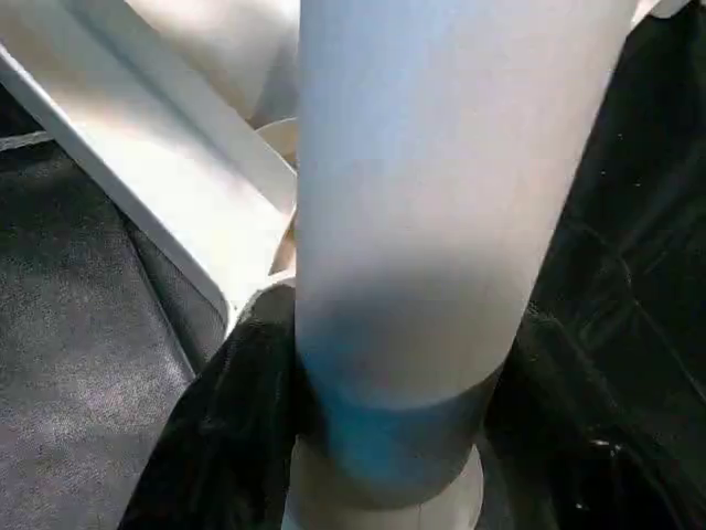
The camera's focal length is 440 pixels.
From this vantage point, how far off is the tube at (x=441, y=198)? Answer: Looking through the camera, the tube at (x=441, y=198) is about 5.4 cm away.
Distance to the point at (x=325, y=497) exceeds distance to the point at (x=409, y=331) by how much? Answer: The camera's distance to the point at (x=325, y=497) is greater than its distance to the point at (x=409, y=331) by 2.3 cm.
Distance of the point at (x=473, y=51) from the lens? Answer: From where the picture was taken, the point at (x=473, y=51) is about 4.6 cm away.
